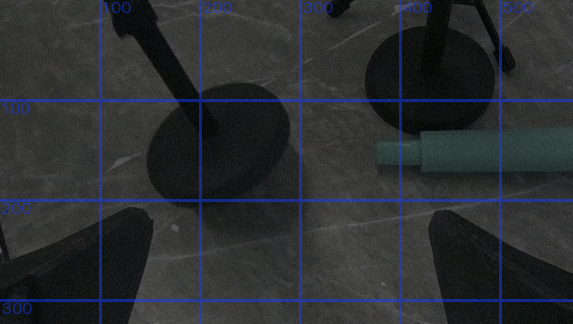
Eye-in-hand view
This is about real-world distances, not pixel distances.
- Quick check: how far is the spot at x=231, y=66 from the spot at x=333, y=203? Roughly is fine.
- From the spot at x=231, y=66 to the spot at x=333, y=203 it is 7 inches.
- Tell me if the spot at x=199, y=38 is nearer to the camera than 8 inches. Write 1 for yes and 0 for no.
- 0
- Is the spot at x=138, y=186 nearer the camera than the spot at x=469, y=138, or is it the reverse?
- The spot at x=138, y=186 and the spot at x=469, y=138 differ in depth, and the closer of them is the spot at x=469, y=138.
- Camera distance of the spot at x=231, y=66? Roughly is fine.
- The range from the camera to the spot at x=231, y=66 is 19 inches.
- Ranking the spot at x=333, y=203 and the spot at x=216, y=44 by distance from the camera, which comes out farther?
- Given the spot at x=333, y=203 and the spot at x=216, y=44, the farther one from the lens is the spot at x=216, y=44.
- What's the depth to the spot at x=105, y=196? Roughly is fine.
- Judging by eye, the spot at x=105, y=196 is 17 inches from the camera.
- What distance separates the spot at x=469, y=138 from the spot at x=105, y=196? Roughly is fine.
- The 3D distance between the spot at x=469, y=138 and the spot at x=105, y=196 comes to 12 inches.
